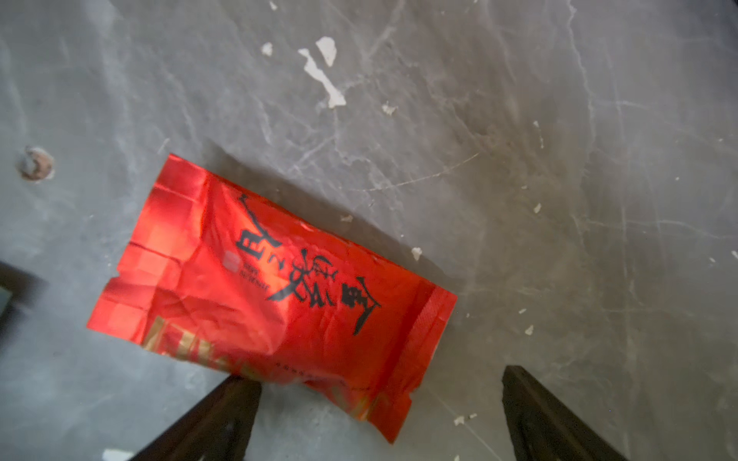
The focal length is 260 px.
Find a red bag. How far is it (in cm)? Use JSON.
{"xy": [242, 292], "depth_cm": 7.8}
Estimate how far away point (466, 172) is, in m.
0.11
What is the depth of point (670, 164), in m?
0.13
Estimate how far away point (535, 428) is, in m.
0.08
